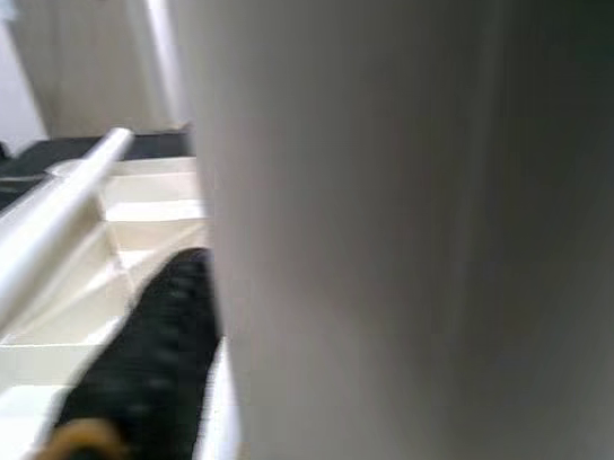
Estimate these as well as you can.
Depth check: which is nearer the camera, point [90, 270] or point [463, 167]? point [463, 167]
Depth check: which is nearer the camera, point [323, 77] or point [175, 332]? point [323, 77]
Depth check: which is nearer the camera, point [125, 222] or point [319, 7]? point [319, 7]
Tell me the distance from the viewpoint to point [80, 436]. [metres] about 0.059 meters
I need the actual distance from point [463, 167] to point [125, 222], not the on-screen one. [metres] about 0.458 meters
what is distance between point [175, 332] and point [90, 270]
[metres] about 0.364 meters
